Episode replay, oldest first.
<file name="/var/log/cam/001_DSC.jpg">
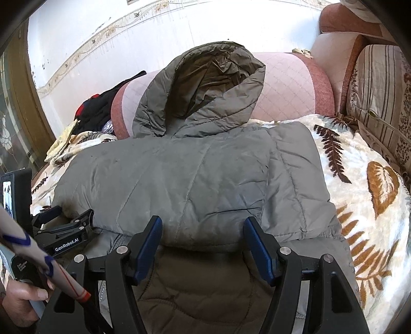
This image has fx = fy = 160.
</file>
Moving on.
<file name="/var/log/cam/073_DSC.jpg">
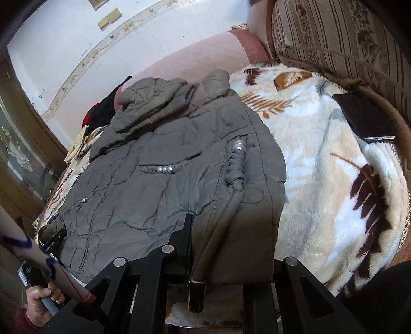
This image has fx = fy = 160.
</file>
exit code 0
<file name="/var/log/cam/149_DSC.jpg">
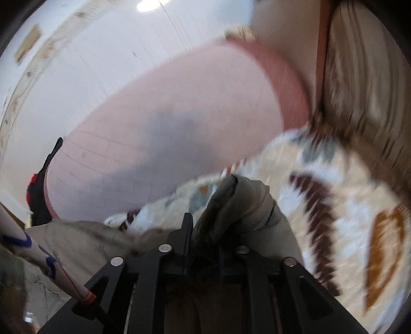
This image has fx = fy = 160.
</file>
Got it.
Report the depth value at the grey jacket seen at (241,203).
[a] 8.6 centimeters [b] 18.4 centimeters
[a] 8.6 centimeters

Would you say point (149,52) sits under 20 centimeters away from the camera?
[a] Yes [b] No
[b] No

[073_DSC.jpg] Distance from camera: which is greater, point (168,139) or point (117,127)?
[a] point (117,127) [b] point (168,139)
[a] point (117,127)

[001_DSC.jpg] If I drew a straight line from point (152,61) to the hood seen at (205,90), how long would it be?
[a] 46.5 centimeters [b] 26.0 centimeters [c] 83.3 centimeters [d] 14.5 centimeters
[a] 46.5 centimeters

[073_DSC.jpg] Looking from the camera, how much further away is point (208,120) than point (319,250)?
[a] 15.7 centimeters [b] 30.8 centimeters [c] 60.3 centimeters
[a] 15.7 centimeters

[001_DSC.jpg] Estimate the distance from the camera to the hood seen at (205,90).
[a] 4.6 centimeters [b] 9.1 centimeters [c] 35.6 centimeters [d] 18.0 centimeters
[c] 35.6 centimeters

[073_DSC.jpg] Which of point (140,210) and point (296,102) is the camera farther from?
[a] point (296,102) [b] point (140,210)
[a] point (296,102)

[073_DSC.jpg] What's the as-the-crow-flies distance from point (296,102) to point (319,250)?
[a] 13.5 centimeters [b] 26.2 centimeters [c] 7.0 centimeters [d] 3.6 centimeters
[b] 26.2 centimeters

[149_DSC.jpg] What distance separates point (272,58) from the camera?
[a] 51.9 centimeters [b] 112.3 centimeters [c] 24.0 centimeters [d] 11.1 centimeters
[c] 24.0 centimeters

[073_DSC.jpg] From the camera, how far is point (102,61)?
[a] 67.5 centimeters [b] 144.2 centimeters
[a] 67.5 centimeters

